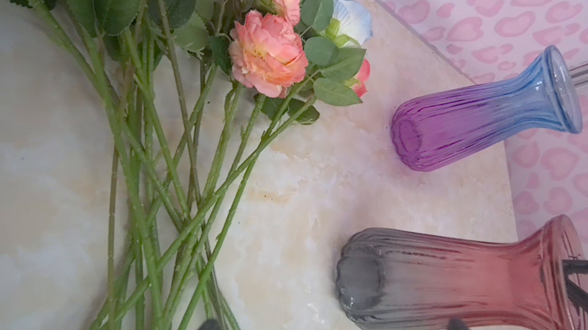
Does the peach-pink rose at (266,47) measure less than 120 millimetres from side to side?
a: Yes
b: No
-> a: Yes
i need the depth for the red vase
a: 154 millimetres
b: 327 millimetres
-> b: 327 millimetres
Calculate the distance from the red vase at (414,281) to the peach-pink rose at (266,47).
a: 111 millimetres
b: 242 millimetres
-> b: 242 millimetres
